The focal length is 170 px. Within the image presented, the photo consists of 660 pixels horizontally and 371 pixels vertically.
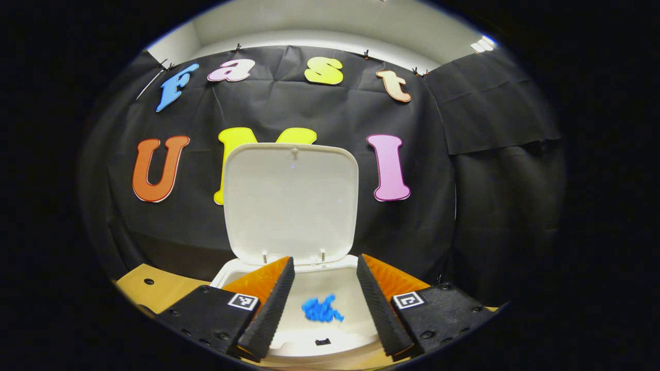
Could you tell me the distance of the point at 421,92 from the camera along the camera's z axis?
26.18 inches

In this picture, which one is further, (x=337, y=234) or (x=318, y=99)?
(x=318, y=99)

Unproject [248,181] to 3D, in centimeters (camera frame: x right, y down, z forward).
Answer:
(-9.4, -1.0, 17.5)

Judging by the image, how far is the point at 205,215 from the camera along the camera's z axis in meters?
0.37

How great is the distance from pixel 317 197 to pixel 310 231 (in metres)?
0.05

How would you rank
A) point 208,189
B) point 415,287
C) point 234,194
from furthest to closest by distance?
point 208,189 > point 234,194 > point 415,287

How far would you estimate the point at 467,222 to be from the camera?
53.9cm

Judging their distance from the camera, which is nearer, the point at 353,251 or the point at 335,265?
the point at 335,265

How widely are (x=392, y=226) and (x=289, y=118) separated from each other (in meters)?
0.56

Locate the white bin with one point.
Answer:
[330, 337]

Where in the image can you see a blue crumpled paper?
[321, 309]

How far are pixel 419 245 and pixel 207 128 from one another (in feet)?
3.05

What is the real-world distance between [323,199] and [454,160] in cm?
76.3

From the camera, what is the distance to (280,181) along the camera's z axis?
0.19 metres

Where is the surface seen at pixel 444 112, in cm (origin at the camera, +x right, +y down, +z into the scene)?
(64.0, -48.1, 65.3)

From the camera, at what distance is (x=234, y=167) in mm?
168

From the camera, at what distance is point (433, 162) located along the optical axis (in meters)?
0.61

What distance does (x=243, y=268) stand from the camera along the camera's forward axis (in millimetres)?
171

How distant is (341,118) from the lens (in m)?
0.56
